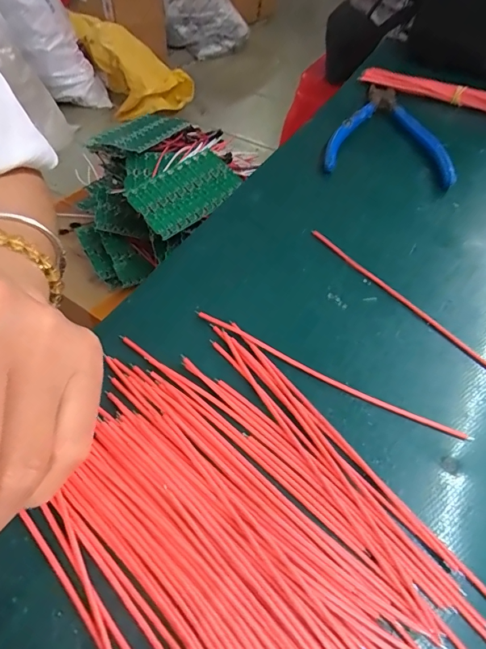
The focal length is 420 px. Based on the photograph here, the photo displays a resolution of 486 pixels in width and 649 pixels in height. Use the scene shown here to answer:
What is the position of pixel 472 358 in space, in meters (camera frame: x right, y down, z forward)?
(0.121, 0.018, 0.221)

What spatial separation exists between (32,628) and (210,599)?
2.41 inches

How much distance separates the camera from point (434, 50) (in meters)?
0.44

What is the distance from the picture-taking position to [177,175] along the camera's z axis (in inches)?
22.48

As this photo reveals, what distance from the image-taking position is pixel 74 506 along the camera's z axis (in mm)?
165

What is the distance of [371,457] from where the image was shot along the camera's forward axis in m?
0.19

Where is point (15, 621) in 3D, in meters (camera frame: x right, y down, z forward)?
(-0.078, 0.102, 0.144)

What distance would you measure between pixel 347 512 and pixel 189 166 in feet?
1.70

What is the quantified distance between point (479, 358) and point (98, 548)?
0.20 m

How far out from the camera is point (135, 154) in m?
0.62

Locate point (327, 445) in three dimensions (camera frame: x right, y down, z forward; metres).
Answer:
(0.037, 0.053, 0.184)

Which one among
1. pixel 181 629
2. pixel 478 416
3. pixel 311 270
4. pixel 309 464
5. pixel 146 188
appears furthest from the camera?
pixel 146 188

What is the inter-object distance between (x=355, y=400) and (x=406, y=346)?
0.156ft

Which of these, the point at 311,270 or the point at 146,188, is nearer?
the point at 311,270

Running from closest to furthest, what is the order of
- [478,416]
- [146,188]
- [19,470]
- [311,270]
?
[19,470] → [478,416] → [311,270] → [146,188]

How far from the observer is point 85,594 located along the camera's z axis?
147 millimetres

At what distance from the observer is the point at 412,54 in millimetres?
499

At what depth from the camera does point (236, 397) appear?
197mm

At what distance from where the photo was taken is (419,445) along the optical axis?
19.1cm

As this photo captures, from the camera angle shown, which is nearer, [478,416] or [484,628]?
[484,628]

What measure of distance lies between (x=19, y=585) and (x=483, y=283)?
27.9 cm

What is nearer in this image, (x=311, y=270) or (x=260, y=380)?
(x=260, y=380)

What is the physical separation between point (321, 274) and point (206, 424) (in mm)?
126
